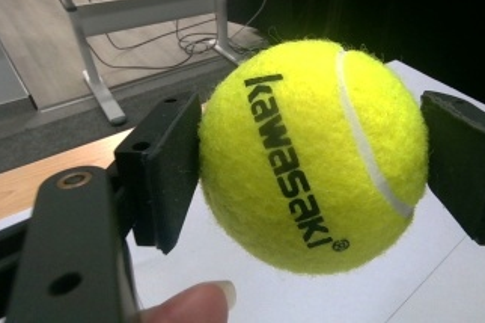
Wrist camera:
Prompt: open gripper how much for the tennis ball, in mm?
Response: 66 millimeters.

